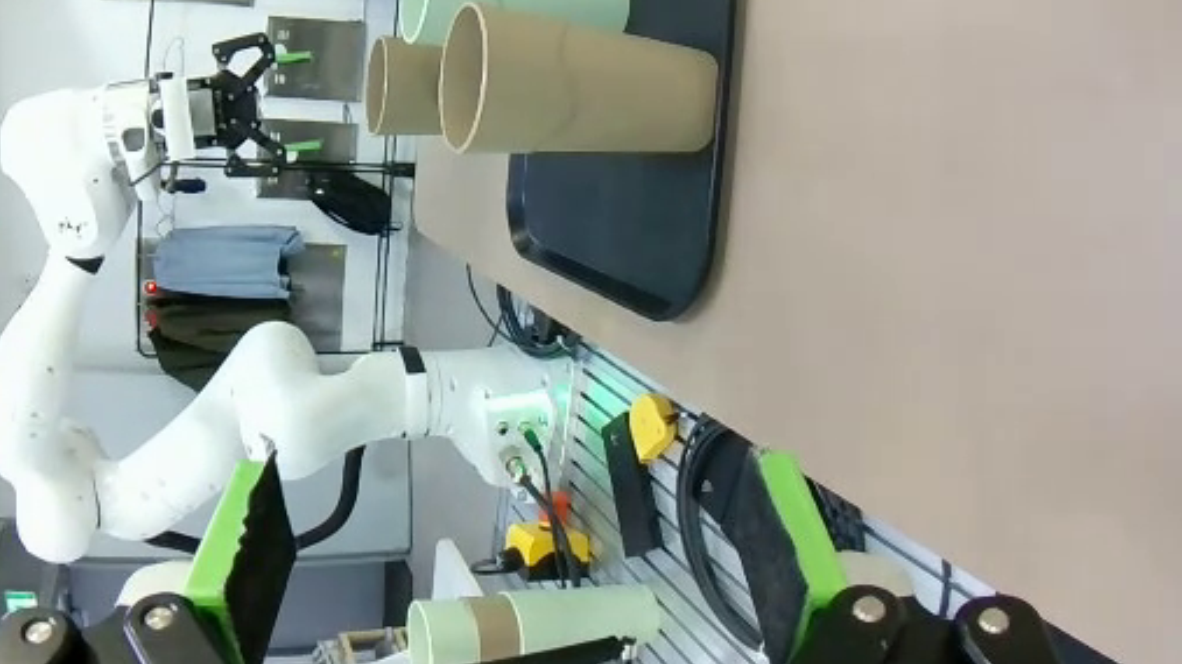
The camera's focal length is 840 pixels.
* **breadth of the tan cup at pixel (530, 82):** 7.2 centimeters
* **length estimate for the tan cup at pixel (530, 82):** 16.7 centimeters
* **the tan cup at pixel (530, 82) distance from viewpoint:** 44.0 centimeters
